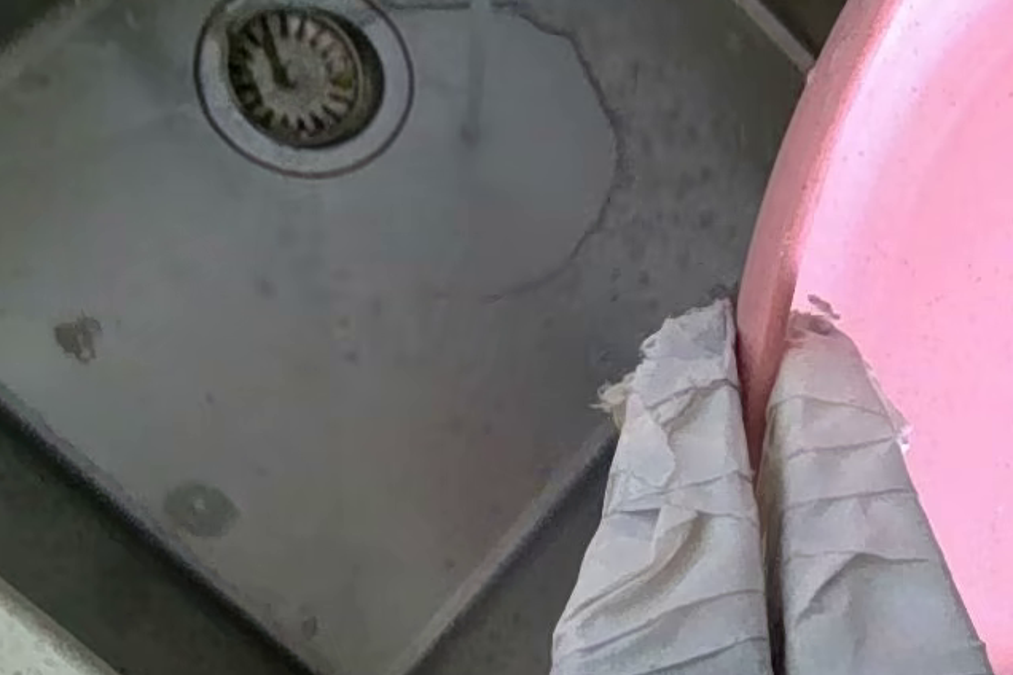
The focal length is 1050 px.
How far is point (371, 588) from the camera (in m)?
0.560
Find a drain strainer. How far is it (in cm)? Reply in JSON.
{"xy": [306, 78], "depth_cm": 59.4}
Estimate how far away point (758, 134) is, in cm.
64.9
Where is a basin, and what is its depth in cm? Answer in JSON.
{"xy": [199, 328], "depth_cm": 55.8}
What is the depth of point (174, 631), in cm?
46.6
